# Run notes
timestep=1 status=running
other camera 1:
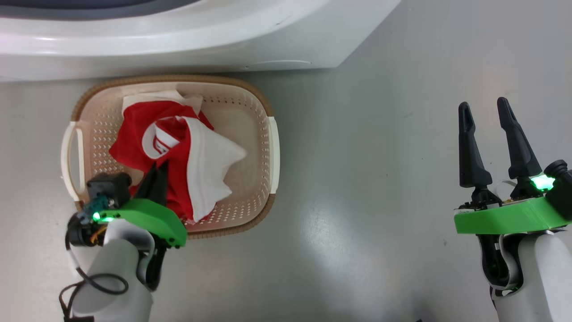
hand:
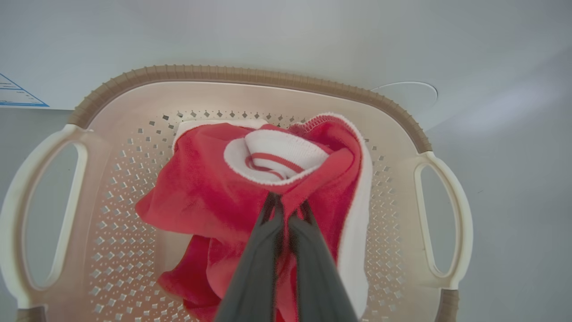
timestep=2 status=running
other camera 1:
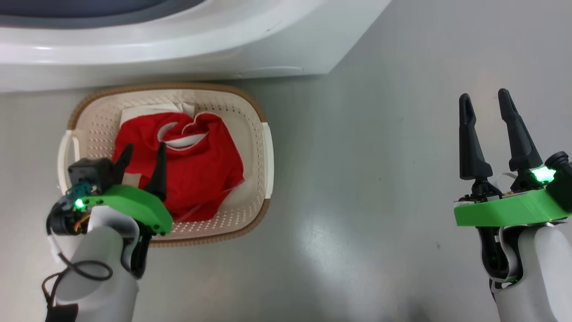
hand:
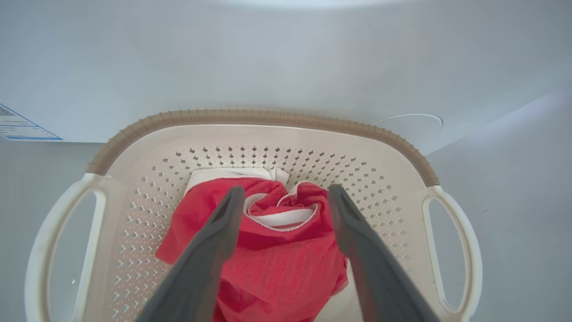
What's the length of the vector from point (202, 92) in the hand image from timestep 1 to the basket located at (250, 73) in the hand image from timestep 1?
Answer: 0.061 meters
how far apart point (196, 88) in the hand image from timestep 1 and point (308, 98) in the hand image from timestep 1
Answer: 0.125 meters
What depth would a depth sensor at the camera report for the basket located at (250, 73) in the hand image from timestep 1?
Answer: 0.232 meters
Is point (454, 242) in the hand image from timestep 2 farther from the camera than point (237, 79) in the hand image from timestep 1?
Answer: yes
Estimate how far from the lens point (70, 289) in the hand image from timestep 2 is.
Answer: 0.206 meters
